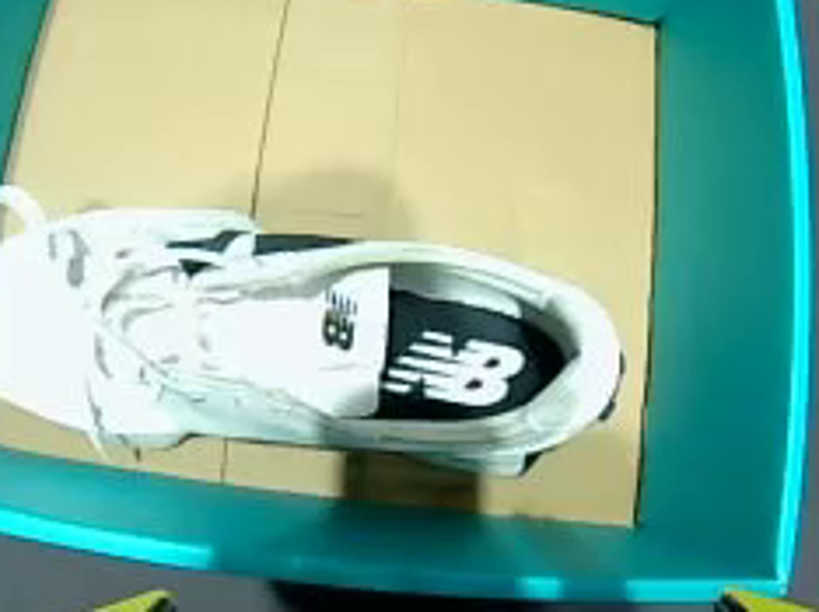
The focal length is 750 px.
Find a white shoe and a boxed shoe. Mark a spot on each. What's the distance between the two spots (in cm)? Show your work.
White shoe: at (309, 351), depth ≈ 25.8 cm
Boxed shoe: at (225, 333), depth ≈ 26.2 cm
Difference across the image ≈ 3.3 cm
Depth difference = 26.2 - 25.8 = 0.4 cm
Distance = √(difference across the image² + depth difference²) = √(3.3² + 0.4²) = 3.3 cm
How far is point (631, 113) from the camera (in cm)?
39.3
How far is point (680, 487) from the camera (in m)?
0.327
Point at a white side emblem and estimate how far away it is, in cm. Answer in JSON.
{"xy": [439, 379], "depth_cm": 31.6}
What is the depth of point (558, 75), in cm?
38.9
